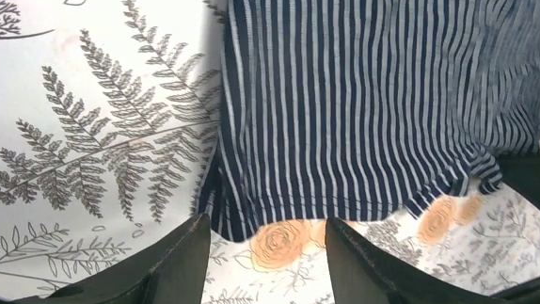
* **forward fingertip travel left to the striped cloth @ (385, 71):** 0.09 m.
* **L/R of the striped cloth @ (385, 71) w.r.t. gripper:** Right.
